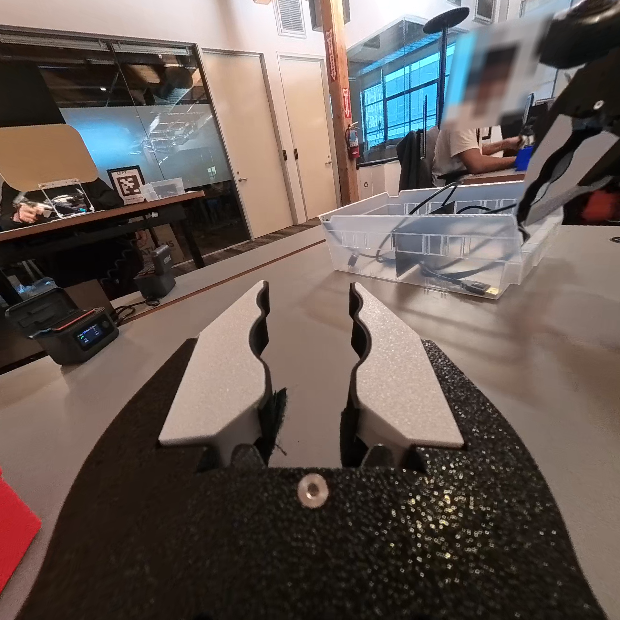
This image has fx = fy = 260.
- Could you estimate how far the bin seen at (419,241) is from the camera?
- 0.33 m.
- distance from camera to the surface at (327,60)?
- 3.06 m.
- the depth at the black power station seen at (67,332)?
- 0.33 m.
